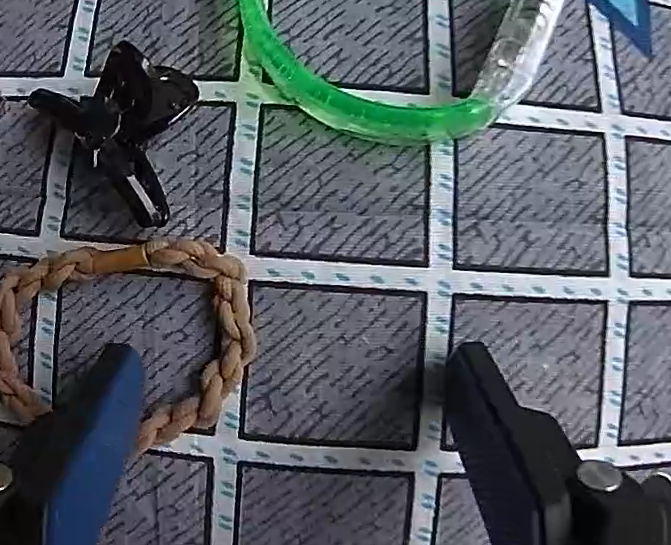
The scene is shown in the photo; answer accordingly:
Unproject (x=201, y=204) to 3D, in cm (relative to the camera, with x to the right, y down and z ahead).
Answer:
(-2.9, -1.4, 12.9)

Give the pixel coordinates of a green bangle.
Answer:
[399,0]

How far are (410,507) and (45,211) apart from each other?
0.10m

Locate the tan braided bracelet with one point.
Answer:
(119, 320)

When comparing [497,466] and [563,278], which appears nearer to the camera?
[497,466]

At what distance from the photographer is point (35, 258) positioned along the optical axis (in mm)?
127

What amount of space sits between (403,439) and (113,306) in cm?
6.8

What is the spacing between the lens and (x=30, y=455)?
79mm

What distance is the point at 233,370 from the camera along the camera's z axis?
124 mm

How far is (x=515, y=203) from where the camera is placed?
0.435ft

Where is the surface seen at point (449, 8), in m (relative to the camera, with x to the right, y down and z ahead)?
(0.028, -0.062, 0.135)

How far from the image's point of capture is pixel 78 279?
124 mm

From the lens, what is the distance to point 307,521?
0.13 meters

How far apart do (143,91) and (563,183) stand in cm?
9.3

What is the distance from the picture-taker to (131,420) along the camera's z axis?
108 millimetres

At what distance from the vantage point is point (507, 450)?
3.44 inches

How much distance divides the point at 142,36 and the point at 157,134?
0.03 metres

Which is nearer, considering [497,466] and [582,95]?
[497,466]
